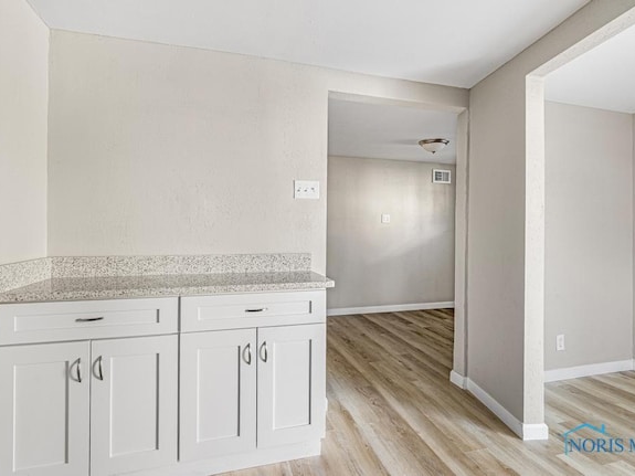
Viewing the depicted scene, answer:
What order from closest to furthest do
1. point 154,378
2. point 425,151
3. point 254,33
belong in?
point 154,378 → point 254,33 → point 425,151

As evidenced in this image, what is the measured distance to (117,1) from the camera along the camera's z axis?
5.67 feet

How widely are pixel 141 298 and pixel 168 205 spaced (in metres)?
0.65

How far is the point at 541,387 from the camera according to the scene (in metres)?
2.06

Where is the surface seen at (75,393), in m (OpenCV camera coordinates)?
(-1.02, 0.66, 1.56)

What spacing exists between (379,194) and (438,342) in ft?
7.34

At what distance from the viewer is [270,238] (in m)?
2.26

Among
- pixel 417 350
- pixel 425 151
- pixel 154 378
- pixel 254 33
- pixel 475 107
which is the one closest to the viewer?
pixel 154 378

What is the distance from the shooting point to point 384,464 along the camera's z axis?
1.81 metres

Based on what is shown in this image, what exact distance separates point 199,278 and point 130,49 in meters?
1.34

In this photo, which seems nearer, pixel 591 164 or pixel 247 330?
pixel 247 330

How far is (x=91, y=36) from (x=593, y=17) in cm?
252

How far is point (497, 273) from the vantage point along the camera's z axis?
232cm

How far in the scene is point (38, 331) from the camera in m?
1.52

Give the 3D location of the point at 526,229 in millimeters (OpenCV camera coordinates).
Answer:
(1212, -51, 2060)

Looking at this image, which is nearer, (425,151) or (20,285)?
(20,285)

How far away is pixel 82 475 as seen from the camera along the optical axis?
1569mm

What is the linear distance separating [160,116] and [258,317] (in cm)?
129

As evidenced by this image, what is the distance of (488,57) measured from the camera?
2.18 meters

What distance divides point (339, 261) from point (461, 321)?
2443mm

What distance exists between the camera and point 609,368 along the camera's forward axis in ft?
9.77

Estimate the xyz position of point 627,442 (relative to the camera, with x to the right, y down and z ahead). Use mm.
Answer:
(1739, 1144, 1972)

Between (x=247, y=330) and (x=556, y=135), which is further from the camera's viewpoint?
(x=556, y=135)
